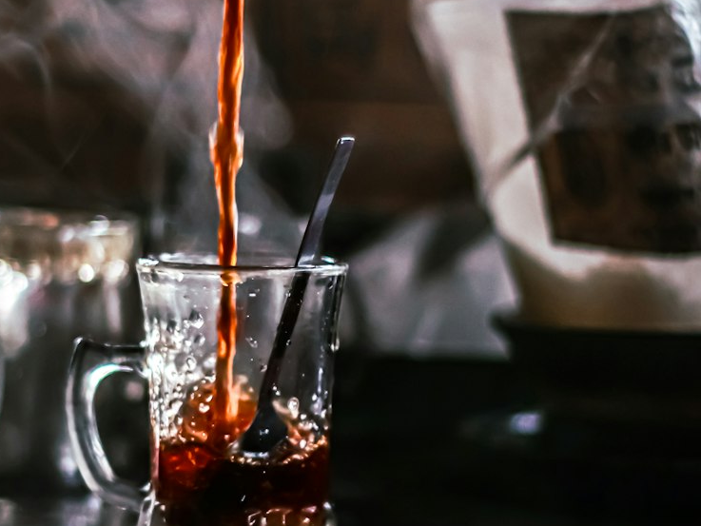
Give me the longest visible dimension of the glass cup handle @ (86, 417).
The physical length of the glass cup handle @ (86, 417) comes to roughly 2.2 in.
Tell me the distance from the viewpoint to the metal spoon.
In this image, the depth of the metal spoon is roughly 29.2 in.
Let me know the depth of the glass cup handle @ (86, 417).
The camera's distance to the glass cup handle @ (86, 417) comes out to 30.3 in.
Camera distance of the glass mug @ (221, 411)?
From where the picture was taken, the glass mug @ (221, 411) is about 28.3 in away.
